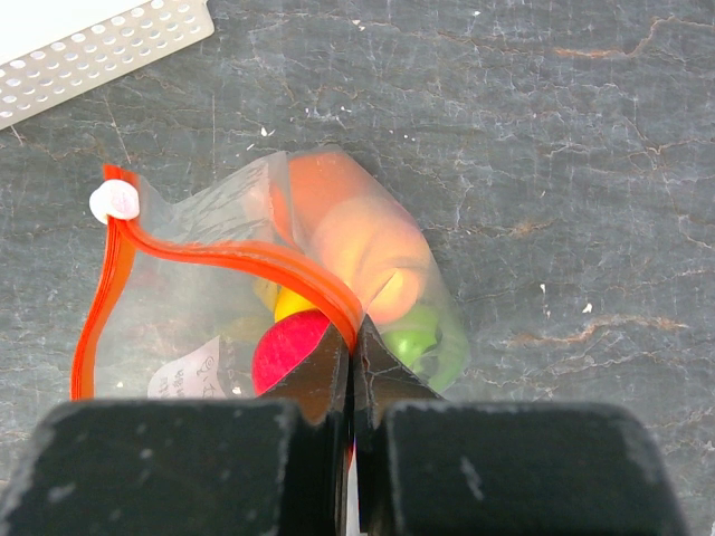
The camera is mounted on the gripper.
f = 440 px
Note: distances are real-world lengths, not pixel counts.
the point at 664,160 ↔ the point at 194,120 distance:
43.0 cm.
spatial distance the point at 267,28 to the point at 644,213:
38.2 cm.
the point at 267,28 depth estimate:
37.8 cm.
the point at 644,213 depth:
40.4 cm.
